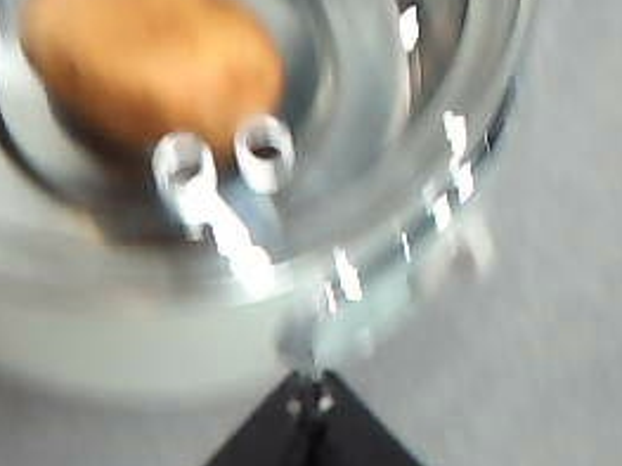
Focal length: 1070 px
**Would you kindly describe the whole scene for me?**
A rounded orange-brown object that looks like a potato is seen with a shiny, round, glass-like or metallic item, which has bright white reflections on it. The surface around it is plain grey, and the dark tips of a gripper show at the bottom. The picture is rather blurry.

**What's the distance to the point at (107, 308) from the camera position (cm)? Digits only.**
28.2

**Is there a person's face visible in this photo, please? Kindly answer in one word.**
No

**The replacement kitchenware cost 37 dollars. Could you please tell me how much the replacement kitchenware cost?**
The replacement kitchenware cost 37 dollars.

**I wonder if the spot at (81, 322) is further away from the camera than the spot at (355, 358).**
Nope.

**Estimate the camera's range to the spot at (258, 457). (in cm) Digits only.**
10.6

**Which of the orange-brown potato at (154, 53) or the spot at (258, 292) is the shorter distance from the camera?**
spot at (258, 292)

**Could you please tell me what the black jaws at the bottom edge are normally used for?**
They are normally used for gripping and picking up objects.

